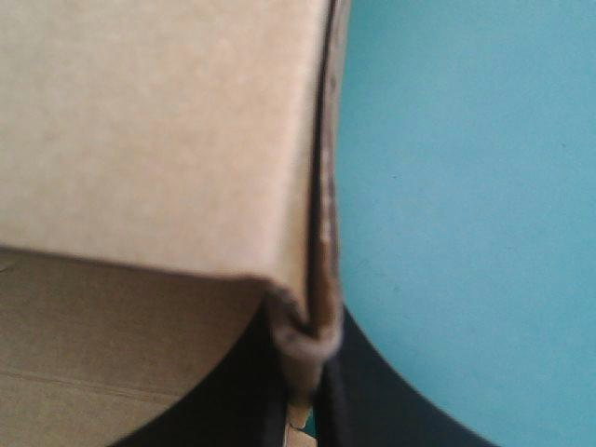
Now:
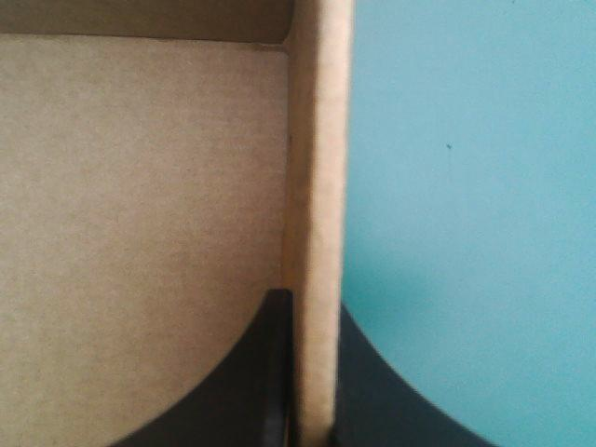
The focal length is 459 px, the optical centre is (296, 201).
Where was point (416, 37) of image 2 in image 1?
[540, 69]
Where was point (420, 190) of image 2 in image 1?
[538, 163]
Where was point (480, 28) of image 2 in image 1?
[584, 68]
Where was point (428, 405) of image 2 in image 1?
on the gripper
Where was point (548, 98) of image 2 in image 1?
out of view
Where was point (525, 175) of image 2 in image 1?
out of view
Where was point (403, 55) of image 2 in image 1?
[531, 78]
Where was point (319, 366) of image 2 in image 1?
moved
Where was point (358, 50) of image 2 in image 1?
[501, 72]
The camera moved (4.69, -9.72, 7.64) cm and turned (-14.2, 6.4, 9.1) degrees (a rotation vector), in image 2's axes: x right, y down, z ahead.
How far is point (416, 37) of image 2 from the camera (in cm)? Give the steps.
Match in image 1: (540, 69)
Lens distortion: small
Corrected for the turn = (540, 69) rotated by (14.2, -6.4, -9.1) degrees = (468, -93)
Shift in y = -93 − 37 = -130 px
Pixels from centre = -93 − 201 = -294 px
Depth = (focal length × move down − pixels from centre × move ahead) / shift = (459 × (-9.72) − (-294) × 7.64) / (-130) = (-4461.48 − (-2246.16)) / (-130) = -2215.32 / (-130) = 17.0 cm
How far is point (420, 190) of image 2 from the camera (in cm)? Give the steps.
Match in image 1: (538, 163)
Lens distortion: small
Corrected for the turn = (538, 163) rotated by (14.2, -6.4, -9.1) degrees = (470, 14)
Shift in y = 14 − 190 = -176 px
Pixels from centre = 14 − 201 = -187 px
Depth = (focal length × move down − pixels from centre × move ahead) / shift = (459 × (-9.72) − (-187) × 7.64) / (-176) = (-4461.48 − (-1428.68)) / (-176) = -3032.8 / (-176) = 17.2 cm
